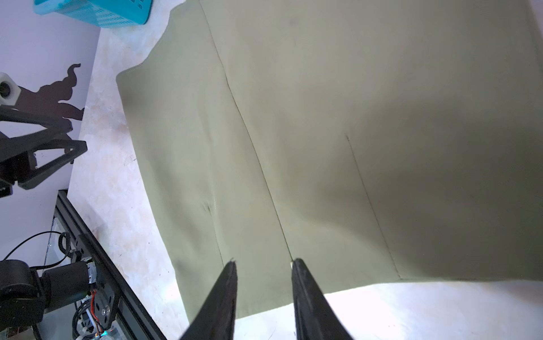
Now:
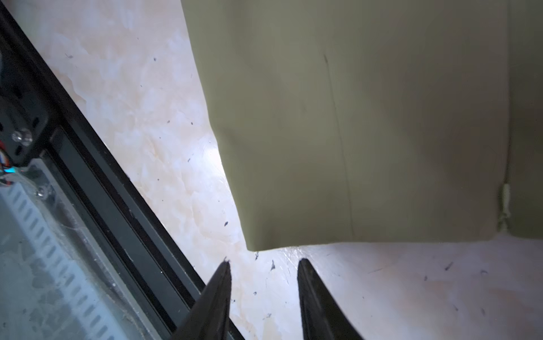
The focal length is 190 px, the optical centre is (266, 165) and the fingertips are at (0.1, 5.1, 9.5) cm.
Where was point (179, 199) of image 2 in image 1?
[173, 322]
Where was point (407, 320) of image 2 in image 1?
out of view
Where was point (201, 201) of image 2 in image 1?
[182, 319]
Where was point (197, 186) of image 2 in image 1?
[178, 310]
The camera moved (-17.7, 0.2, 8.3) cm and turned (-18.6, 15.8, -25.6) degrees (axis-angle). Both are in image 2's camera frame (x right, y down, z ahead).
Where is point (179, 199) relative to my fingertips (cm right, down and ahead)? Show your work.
In image 1: (173, 322)
Lens distortion: small
Without the rotation = (173, 322) rotated by (18.6, -15.8, 25.6) degrees = (68, 196)
Disparity in x = 68 - 179 = -111 px
Pixels from centre = 68 - 266 = -198 px
Depth = (focal length × move right - pixels from centre × move ahead) / disparity = (190 × (-17.7) - (-198) × 8.3) / (-111) = (-3363 - (-1643.4)) / (-111) = -1719.6 / (-111) = 15.5 cm
Right of the camera ≈ -7.0 cm
Down from the camera ≈ 2.6 cm
Offset = (right, down, depth) - fingertips = (-7.0, 2.6, 15.5) - (0.1, 5.1, 9.5) = (-7.1, -2.5, 6.0) cm
Between the fingers? no
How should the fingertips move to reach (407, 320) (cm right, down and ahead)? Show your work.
In image 1: out of view, so can't triangulate
Depth by eye ≈ 12.3 cm
Right of the camera ≈ 9.2 cm
Down from the camera ≈ 9.3 cm
Offset = (right, down, depth) - fingertips = (9.2, 9.3, 12.3) - (0.1, 5.1, 9.5) = (9.1, 4.2, 2.8) cm
Between the fingers? no
